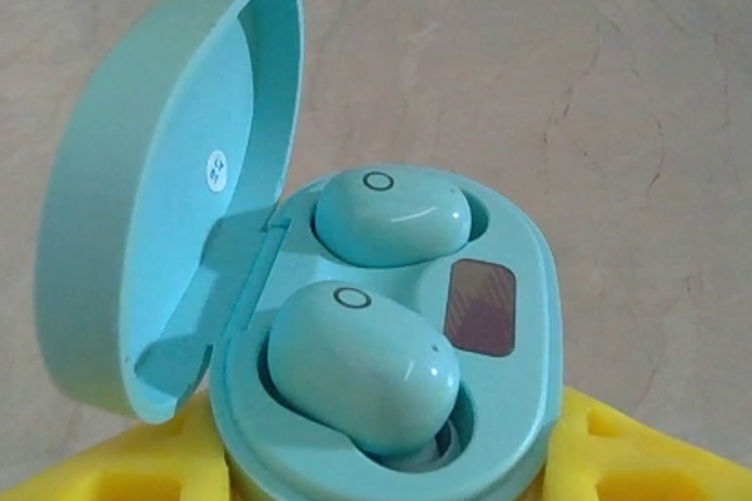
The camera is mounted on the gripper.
In the picture, would the light-blue charging case near (172,257) be moved right or left to get to the earbud near (383,217)?
right

Taking the earbud near (383,217) as the reference, is the lid near (164,102) farther or closer from the camera's point of view?
closer

Taking the lid near (164,102) as reference, does the earbud near (383,217) lie to the right or left of it in the picture?
right

Moving the light-blue charging case near (172,257) toward the lid near (164,102): up or down, as seen in the picture?
up

